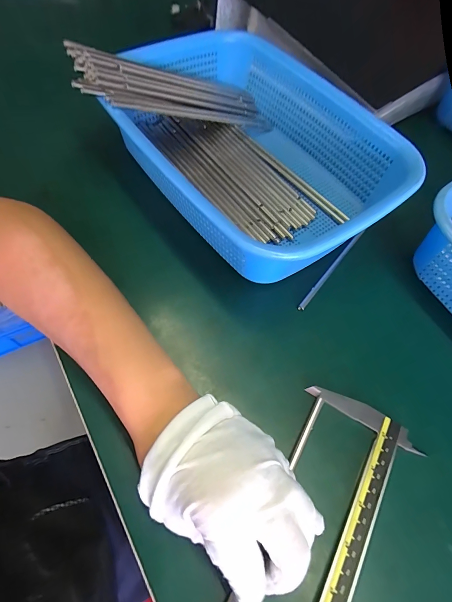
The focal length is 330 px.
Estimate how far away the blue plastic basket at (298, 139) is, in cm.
32.5
